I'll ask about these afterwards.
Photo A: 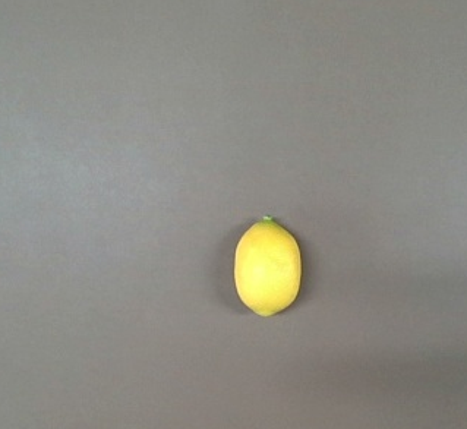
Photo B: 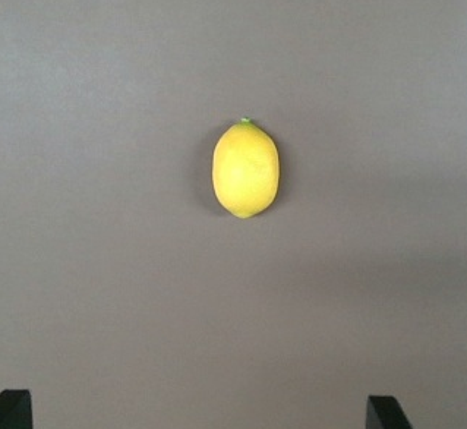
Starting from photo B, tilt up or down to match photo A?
up
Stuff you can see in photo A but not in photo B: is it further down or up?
up
